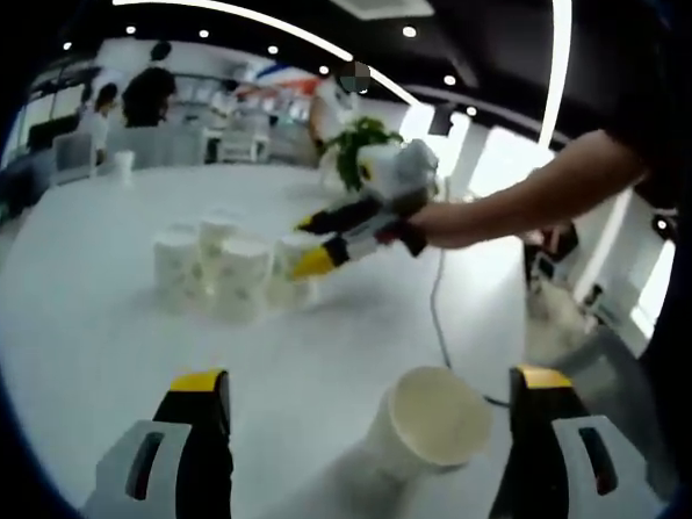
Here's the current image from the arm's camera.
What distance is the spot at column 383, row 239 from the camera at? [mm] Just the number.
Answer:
266
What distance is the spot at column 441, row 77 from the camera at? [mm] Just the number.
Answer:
3359
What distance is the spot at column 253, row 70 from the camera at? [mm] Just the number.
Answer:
3444
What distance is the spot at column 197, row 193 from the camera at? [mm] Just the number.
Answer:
568
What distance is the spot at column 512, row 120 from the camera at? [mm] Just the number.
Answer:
3356
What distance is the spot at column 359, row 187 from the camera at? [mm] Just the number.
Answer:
733
